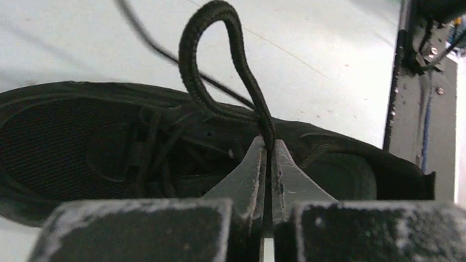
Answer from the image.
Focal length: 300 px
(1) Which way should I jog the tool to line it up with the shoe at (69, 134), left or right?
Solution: Left
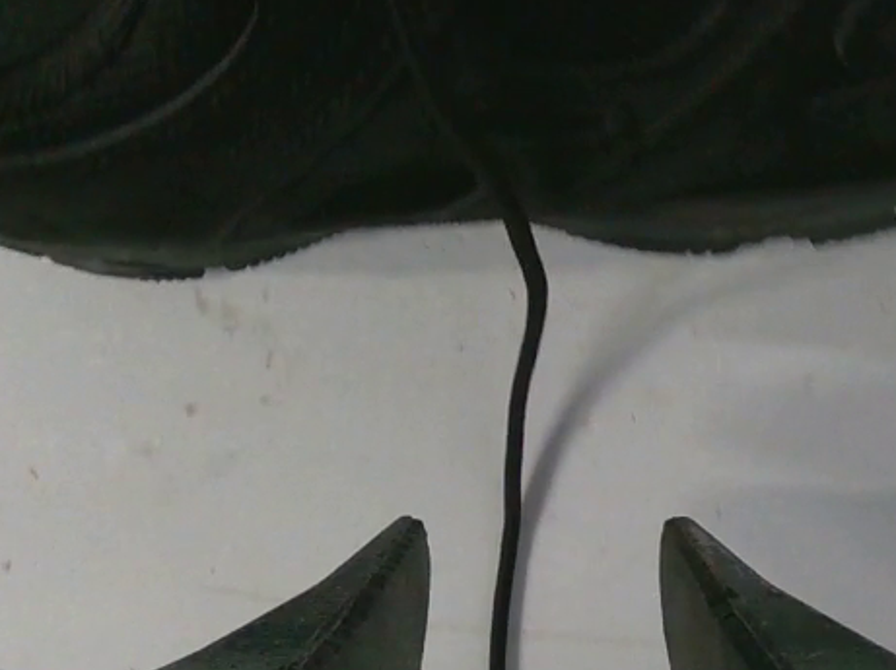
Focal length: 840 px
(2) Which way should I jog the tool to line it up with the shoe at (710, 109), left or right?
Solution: Right
